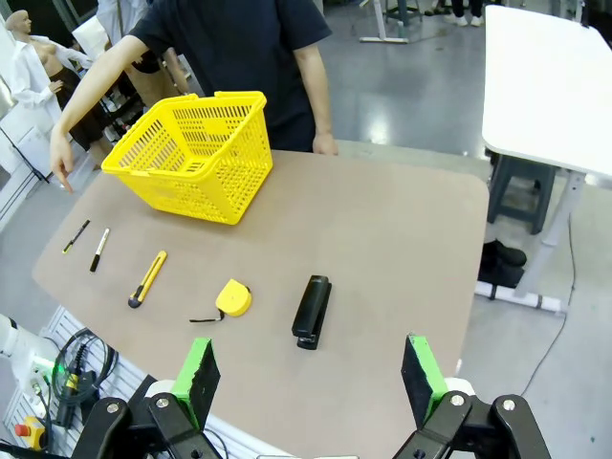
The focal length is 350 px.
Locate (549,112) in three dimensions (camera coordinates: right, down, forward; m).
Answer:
(0.649, -0.341, 0.727)

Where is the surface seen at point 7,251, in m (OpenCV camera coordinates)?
(-3.183, 0.130, 2.708)

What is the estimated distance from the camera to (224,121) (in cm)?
76.5

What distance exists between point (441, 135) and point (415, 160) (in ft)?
0.994

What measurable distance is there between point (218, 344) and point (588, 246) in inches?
69.60

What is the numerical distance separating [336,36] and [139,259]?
3515 millimetres

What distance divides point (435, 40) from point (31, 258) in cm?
435.3

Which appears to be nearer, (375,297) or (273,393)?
(273,393)

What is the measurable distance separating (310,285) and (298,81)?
59.5 centimetres

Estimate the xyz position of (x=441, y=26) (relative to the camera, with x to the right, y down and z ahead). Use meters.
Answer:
(1.439, -2.283, 3.041)

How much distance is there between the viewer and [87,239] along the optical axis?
2.845 ft

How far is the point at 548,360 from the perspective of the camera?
1.146 meters

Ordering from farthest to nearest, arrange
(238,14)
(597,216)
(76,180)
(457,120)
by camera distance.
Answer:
(76,180) > (457,120) > (597,216) > (238,14)

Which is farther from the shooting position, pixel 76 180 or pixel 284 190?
pixel 76 180

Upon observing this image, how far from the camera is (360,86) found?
260.8cm

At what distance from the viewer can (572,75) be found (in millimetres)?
804

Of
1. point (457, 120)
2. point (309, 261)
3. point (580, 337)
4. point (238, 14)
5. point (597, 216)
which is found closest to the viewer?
point (309, 261)

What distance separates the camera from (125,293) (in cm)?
70.7

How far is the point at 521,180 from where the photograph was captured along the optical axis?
5.513ft

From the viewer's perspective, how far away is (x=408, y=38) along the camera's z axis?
9.734 feet

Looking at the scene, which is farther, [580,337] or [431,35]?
[431,35]

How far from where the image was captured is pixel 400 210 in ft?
2.127

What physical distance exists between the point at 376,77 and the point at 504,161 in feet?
5.431
